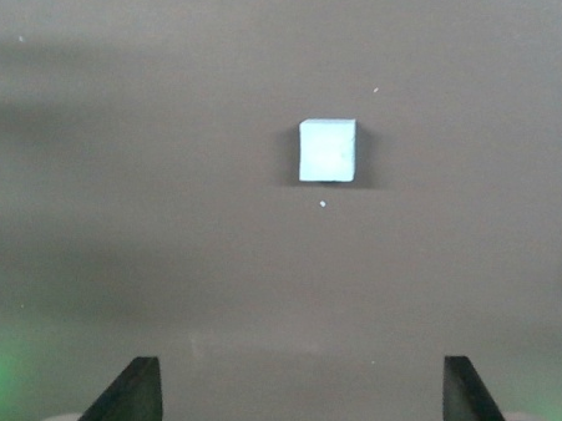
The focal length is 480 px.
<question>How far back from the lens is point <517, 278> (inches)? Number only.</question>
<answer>22.6</answer>
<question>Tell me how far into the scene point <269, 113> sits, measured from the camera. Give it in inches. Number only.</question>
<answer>22.6</answer>
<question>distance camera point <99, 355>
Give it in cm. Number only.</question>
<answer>69.7</answer>
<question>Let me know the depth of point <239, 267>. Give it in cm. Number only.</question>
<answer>62.9</answer>
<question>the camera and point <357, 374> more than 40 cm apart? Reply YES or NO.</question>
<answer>YES</answer>
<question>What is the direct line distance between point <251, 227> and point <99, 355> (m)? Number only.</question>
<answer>0.294</answer>
